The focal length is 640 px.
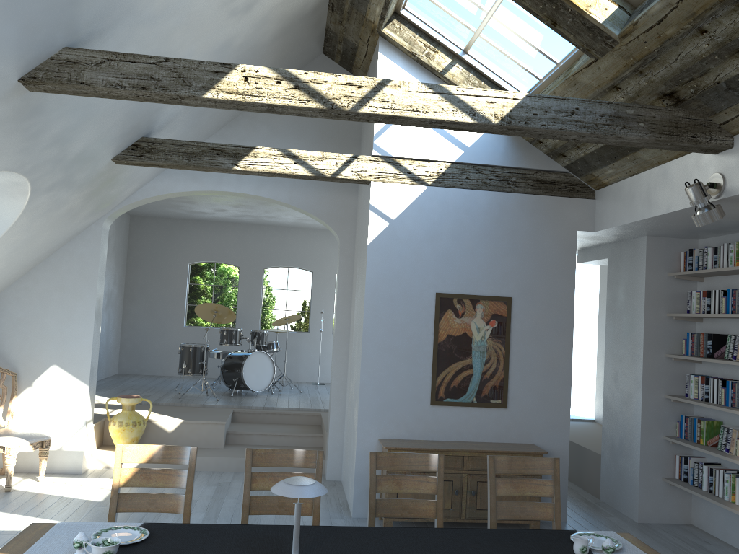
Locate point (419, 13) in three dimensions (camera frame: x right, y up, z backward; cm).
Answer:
(46, 243, -590)

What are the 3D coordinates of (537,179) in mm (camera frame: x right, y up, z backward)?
(1628, 949, -6208)

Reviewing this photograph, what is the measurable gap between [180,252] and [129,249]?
931 millimetres

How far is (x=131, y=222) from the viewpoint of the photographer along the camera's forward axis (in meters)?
11.9

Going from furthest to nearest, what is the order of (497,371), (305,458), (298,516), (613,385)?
(613,385) > (497,371) > (305,458) > (298,516)

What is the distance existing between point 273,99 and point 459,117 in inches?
46.2

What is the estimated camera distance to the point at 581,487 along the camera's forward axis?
7.32 metres

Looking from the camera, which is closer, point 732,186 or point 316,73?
point 316,73

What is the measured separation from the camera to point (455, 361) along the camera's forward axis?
599 centimetres

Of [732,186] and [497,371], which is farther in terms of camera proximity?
[497,371]

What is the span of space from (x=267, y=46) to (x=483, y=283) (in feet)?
9.88

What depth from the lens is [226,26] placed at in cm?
504

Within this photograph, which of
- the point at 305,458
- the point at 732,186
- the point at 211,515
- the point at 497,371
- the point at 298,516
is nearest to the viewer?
the point at 298,516

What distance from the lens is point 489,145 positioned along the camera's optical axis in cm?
615

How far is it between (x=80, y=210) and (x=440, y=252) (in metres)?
3.54

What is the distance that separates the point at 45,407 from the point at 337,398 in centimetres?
308

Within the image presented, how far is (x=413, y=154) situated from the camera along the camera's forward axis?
19.9 feet

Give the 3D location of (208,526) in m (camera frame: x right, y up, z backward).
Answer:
(-0.80, -1.24, -3.17)

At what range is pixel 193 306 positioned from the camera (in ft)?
39.7

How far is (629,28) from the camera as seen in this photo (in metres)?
3.99

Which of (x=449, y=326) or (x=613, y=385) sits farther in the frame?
(x=613, y=385)

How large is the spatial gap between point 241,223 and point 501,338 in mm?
7293

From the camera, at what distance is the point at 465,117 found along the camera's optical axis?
4.09 m
